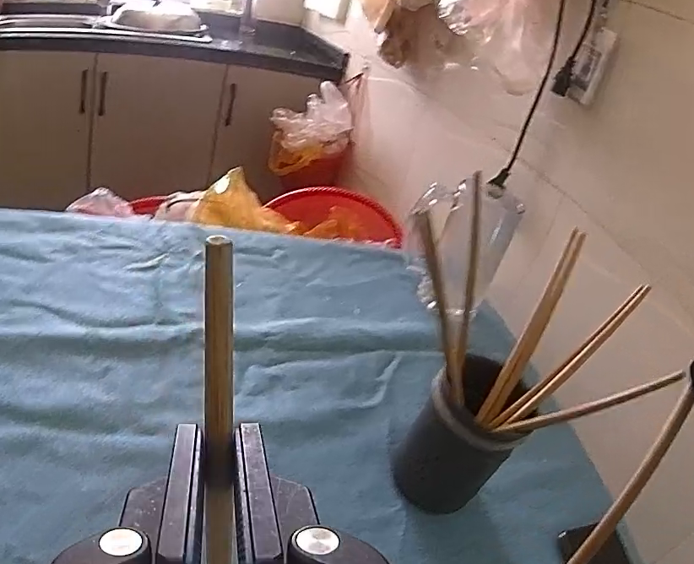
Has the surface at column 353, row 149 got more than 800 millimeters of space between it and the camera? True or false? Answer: true
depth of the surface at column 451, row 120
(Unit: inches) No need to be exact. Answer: about 38 inches
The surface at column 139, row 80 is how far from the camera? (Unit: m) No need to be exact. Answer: about 1.29 meters
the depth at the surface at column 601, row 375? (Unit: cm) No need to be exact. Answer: about 62 centimeters
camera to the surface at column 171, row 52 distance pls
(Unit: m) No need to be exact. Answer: about 1.28 meters
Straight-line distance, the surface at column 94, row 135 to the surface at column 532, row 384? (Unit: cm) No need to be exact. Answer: about 132 centimeters
